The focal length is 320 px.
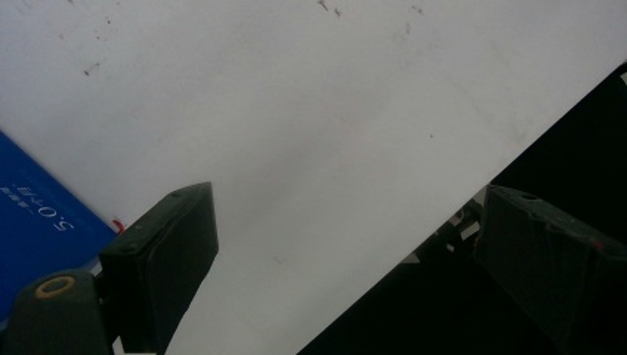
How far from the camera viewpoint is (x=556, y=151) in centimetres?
29.7

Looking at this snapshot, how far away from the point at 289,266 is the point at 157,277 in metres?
0.16

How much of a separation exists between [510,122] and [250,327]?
229 mm

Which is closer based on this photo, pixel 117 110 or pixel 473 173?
pixel 117 110

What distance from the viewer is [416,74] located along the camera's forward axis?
207 mm

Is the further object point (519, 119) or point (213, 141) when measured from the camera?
point (519, 119)

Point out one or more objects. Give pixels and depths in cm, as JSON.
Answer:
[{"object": "bare sheet", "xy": [318, 133], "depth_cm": 20.5}]

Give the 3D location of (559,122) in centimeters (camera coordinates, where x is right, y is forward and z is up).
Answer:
(21.9, 28.3, 5.0)

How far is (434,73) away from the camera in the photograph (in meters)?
0.21

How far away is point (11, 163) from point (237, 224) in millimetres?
123

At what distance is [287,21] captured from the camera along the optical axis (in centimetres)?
19.3

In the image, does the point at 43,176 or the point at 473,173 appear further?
the point at 473,173

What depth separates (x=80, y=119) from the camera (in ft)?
0.61

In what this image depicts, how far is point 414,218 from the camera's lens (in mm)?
222

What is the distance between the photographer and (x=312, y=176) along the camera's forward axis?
8.23 inches

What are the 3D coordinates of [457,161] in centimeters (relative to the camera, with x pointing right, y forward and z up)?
(9.9, 22.0, 1.1)

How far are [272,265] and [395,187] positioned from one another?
0.10m

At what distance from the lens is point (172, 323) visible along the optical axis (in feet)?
0.23
